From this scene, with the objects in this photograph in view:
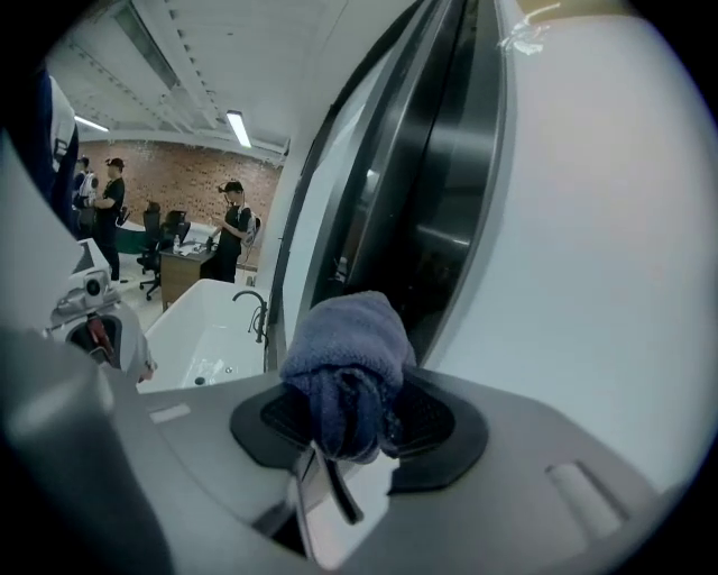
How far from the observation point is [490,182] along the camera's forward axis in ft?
0.28

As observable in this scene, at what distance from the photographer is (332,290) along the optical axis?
0.593 ft

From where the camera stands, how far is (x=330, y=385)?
0.242ft

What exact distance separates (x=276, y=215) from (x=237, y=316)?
1.57m

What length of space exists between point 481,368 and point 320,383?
0.09 meters

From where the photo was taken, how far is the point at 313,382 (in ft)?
0.24

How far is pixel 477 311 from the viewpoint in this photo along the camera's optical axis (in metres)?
0.09

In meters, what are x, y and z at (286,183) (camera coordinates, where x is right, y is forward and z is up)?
(-1.065, 2.209, 1.449)

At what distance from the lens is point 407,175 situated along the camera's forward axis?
0.14 meters

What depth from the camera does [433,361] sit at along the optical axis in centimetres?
11.0

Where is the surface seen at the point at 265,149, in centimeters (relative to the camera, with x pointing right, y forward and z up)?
(-197.2, 279.3, 278.4)

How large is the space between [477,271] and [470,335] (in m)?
0.04

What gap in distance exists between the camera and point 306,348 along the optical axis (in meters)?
0.08

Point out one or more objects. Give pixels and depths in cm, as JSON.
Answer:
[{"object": "cloth", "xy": [347, 349], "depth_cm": 7.5}]

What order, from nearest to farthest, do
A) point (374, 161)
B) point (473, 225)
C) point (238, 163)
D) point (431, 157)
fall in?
1. point (473, 225)
2. point (431, 157)
3. point (374, 161)
4. point (238, 163)

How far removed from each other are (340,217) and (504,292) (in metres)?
0.16

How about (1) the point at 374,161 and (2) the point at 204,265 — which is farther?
(2) the point at 204,265

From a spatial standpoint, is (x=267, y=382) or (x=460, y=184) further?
(x=460, y=184)
